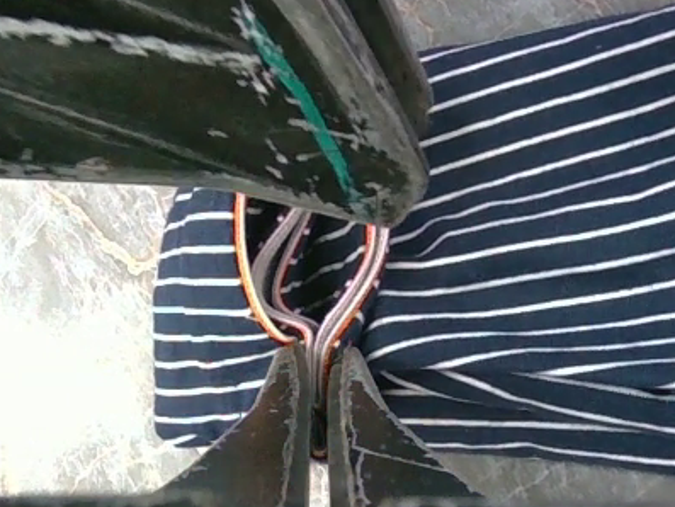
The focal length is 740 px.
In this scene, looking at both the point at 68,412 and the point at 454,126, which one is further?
the point at 68,412

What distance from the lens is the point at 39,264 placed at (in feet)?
0.693

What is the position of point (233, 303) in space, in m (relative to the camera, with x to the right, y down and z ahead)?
(-0.024, 0.012, 0.169)

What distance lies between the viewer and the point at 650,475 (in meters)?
0.151

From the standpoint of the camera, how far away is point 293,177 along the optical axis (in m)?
0.111

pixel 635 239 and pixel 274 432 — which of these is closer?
pixel 274 432

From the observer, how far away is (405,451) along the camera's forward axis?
9.1cm

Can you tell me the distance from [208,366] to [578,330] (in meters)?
0.084

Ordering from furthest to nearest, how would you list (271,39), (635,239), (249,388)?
(249,388), (635,239), (271,39)

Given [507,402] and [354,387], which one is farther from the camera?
[507,402]

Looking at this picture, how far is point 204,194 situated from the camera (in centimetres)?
17.4

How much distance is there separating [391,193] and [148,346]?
10.7cm

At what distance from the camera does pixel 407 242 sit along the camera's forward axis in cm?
16.1

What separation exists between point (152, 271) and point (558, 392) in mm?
109

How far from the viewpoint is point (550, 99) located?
0.158 meters

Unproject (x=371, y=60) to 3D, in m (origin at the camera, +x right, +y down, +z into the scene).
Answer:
(0.004, -0.025, 0.097)

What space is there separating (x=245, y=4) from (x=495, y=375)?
0.095 metres

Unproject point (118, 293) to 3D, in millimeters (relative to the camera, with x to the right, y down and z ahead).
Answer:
(-60, 11, 201)

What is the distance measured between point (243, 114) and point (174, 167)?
0.014 meters

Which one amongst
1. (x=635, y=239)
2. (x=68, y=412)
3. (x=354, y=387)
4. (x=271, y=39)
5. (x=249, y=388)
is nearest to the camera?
(x=271, y=39)

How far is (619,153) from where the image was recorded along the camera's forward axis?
153mm

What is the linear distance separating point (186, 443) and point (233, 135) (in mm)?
98

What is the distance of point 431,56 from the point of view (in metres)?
0.168
